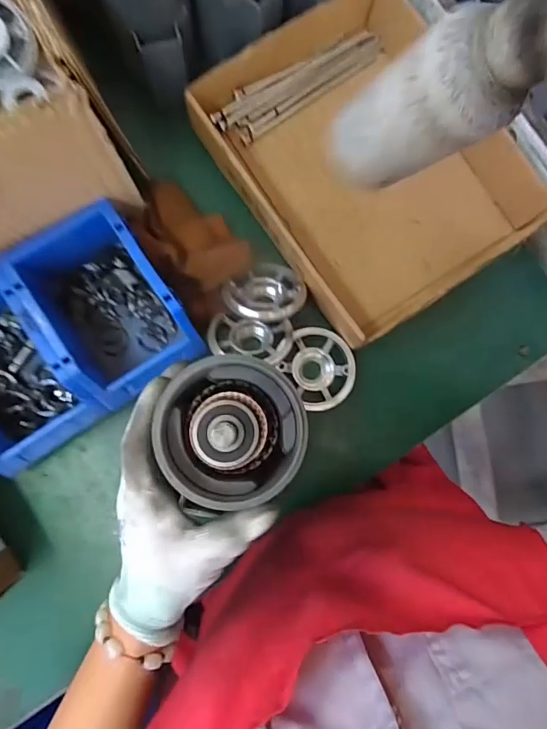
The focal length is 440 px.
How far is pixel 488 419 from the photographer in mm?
1354

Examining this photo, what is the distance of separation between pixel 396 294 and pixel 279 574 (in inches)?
11.47

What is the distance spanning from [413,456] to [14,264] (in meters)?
0.505

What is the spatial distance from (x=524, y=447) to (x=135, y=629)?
1.271 meters

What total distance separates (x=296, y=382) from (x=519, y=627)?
0.270m

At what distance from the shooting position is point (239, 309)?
1.385ft

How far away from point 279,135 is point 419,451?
17.32 inches

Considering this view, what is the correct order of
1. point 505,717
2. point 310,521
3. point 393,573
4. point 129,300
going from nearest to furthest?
1. point 505,717
2. point 393,573
3. point 310,521
4. point 129,300

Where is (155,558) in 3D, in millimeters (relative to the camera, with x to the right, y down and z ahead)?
(-70, 115, 265)

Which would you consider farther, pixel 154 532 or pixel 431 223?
pixel 431 223

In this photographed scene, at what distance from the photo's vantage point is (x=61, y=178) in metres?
0.341

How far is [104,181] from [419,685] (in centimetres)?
39.9

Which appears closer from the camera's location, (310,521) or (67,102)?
(67,102)

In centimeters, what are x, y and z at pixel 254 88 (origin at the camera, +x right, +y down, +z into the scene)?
(-1.9, -28.4, 45.3)

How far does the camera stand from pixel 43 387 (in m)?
0.429

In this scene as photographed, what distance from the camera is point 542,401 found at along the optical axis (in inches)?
46.87

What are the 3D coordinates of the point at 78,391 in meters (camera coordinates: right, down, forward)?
(-0.166, 0.023, 0.381)

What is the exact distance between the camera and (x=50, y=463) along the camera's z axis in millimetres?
431

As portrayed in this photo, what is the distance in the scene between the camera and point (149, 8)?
0.379 metres

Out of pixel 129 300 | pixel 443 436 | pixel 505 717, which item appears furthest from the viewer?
pixel 443 436

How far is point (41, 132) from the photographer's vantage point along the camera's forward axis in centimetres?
28.5

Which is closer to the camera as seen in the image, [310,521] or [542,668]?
[542,668]

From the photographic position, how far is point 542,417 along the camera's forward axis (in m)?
1.196
